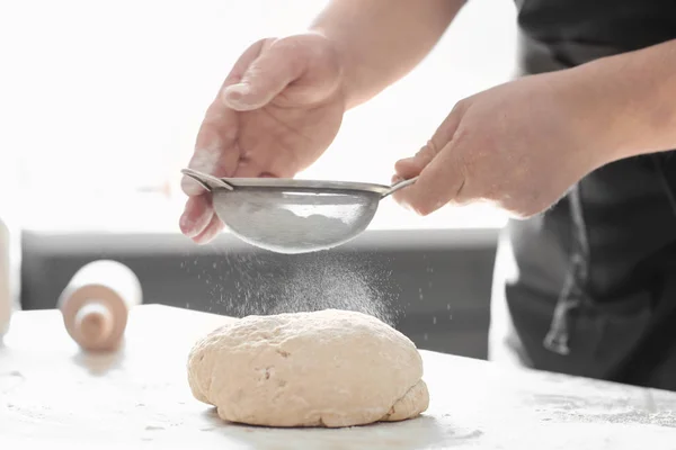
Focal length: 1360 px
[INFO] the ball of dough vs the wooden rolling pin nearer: the ball of dough
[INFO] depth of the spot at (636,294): 112.7 centimeters
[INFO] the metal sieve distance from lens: 94.1 centimeters
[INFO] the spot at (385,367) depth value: 87.4 centimeters
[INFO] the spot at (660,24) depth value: 112.4 centimeters
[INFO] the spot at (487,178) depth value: 93.0 centimeters
